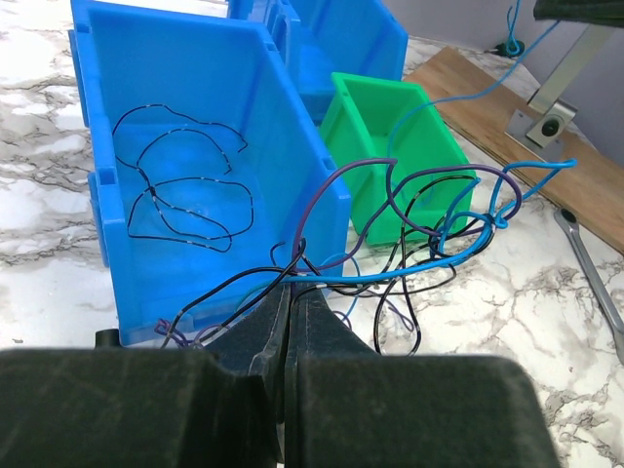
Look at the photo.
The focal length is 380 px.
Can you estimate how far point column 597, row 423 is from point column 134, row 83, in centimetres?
53.6 centimetres
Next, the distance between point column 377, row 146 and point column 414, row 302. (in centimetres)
21.1 centimetres
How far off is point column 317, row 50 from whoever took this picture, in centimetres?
56.1 centimetres
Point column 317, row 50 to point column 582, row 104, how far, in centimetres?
56.1 centimetres
